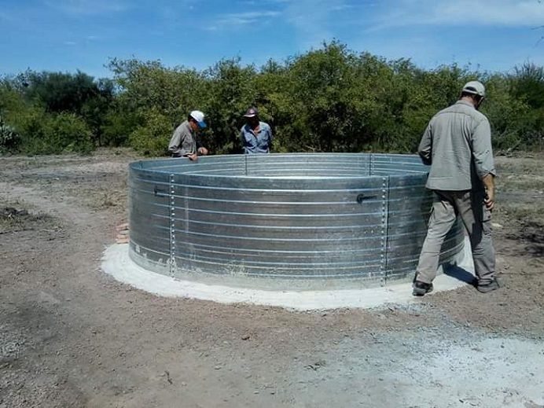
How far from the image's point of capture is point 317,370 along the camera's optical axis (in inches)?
136

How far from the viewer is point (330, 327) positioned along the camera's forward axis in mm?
4113

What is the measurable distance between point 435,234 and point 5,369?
141 inches

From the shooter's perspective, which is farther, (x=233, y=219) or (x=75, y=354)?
(x=233, y=219)

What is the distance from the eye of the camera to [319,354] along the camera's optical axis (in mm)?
3682

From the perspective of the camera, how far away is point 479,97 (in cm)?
481

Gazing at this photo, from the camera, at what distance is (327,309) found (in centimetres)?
445

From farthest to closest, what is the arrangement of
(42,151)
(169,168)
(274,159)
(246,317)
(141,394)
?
1. (42,151)
2. (274,159)
3. (169,168)
4. (246,317)
5. (141,394)

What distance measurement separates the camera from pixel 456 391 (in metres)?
3.20

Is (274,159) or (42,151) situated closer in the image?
(274,159)

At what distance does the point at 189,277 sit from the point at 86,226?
353 cm

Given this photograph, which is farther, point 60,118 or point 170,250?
point 60,118

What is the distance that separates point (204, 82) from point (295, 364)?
1564cm

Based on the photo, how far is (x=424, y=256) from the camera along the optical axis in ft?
15.8

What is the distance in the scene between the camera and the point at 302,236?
473 cm

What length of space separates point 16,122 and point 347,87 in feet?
52.1

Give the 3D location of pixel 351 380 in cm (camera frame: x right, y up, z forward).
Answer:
(49, -110, 332)

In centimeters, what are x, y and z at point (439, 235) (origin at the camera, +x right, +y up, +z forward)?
(151, -28, 483)

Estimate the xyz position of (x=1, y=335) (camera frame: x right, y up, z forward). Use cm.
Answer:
(-205, -99, 406)

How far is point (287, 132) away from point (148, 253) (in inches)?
472

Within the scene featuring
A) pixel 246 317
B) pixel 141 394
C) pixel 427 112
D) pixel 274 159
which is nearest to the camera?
pixel 141 394

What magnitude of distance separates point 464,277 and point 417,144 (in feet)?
41.4

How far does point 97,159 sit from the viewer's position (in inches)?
799
